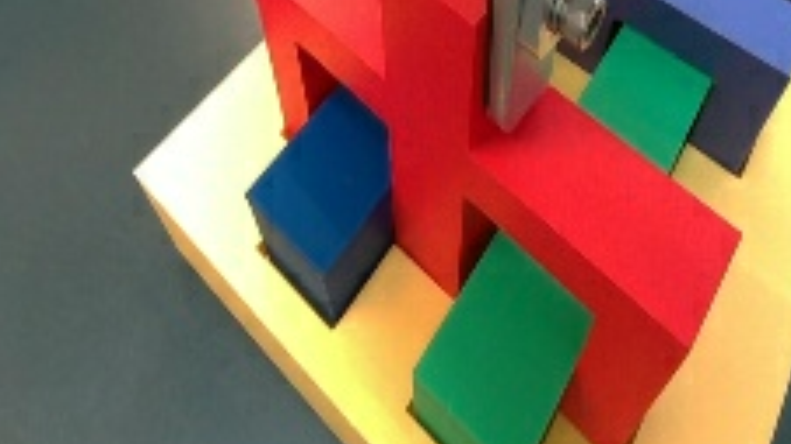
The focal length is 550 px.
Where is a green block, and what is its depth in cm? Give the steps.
Location: (495, 372)
Edge pixels: (435, 338), (557, 399)
Span in pixels = √((557 - 435)² + (399 - 338)²) = 136 px
True span ≈ 3.6 cm
Distance from the camera = focal length · true span / span in pixels = 550 · 3.6 / 136 = 14.6 cm
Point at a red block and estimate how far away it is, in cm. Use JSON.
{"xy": [638, 249], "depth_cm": 12.7}
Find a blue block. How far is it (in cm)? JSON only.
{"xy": [320, 208], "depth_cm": 17.7}
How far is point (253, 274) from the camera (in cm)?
19.9
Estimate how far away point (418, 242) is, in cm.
18.9
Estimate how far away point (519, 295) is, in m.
0.163
